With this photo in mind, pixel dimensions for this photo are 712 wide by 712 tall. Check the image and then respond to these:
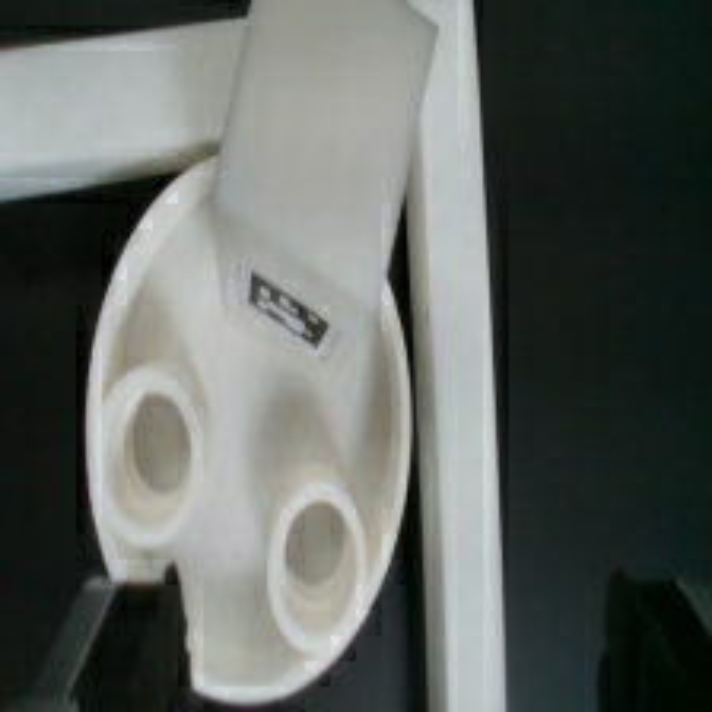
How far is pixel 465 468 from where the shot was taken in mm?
167

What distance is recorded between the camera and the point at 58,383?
178mm

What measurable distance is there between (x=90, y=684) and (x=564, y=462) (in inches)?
7.11

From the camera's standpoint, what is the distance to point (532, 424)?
7.93 inches

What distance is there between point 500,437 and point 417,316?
0.05 m

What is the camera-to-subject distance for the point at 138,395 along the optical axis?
15.8 cm

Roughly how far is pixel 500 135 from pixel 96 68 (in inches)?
5.50

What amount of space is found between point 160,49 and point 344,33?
0.250ft

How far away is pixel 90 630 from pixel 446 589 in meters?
0.12

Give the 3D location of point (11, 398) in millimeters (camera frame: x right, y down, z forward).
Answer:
(-122, 10, 176)

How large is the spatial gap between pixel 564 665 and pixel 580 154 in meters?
0.12

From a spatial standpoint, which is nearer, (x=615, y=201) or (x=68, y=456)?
(x=68, y=456)

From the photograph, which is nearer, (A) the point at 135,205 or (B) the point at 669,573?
(A) the point at 135,205

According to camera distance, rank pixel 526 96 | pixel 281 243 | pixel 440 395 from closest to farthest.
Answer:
pixel 281 243, pixel 440 395, pixel 526 96

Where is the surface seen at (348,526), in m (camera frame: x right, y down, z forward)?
(-0.004, 0.033, 0.166)

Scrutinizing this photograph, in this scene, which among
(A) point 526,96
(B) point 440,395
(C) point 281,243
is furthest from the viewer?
(A) point 526,96

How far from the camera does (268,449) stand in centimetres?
17.8

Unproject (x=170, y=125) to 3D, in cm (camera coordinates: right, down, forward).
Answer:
(-5.7, -3.8, 15.1)

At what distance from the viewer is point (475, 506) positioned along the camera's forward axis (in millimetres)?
168

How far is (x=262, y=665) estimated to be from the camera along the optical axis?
0.17 meters

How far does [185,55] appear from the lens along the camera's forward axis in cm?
15.1

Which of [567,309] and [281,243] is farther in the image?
[567,309]

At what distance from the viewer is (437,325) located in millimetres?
165
